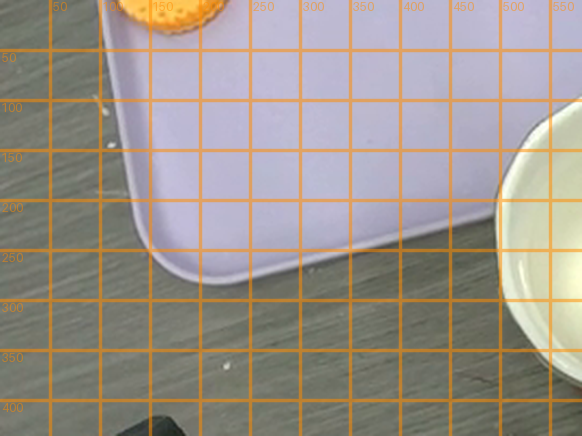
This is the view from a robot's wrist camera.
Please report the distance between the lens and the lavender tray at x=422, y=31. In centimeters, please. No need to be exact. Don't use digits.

thirty-six centimetres

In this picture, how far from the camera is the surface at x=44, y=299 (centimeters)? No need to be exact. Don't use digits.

thirty-nine centimetres

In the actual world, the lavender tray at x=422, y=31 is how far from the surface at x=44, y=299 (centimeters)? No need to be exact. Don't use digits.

eighteen centimetres

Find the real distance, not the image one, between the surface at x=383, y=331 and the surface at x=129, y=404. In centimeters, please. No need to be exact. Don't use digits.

ten centimetres

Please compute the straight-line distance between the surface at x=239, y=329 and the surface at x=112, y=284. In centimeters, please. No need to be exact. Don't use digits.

six centimetres

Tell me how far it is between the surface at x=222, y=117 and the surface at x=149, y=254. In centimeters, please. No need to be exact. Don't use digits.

six centimetres

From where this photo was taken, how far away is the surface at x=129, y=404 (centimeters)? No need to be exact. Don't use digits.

thirty-seven centimetres

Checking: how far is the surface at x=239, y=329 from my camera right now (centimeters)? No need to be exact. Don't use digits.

thirty-six centimetres

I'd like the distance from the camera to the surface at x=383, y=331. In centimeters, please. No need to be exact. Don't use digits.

thirty-four centimetres

